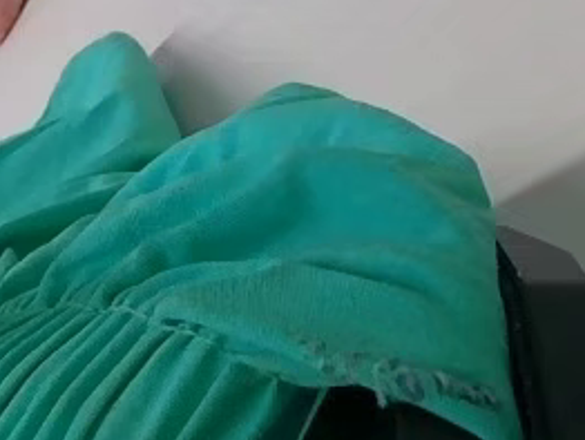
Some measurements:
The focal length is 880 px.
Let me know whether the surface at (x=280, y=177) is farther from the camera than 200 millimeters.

Nope

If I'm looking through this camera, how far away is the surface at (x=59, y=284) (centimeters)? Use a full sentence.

In this image, the depth of the surface at (x=59, y=284) is roughly 14.7 centimeters.

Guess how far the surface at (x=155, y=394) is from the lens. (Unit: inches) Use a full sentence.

The surface at (x=155, y=394) is at a depth of 3.1 inches.

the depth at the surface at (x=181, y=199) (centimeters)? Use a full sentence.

Relative to the camera, the surface at (x=181, y=199) sits at a depth of 13.1 centimeters.

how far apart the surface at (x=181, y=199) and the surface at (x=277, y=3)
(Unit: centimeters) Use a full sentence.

The direct distance between the surface at (x=181, y=199) and the surface at (x=277, y=3) works out to 21.4 centimeters.

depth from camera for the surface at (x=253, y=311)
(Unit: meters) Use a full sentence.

Along the camera's viewing axis, the surface at (x=253, y=311) is 0.073 meters out.

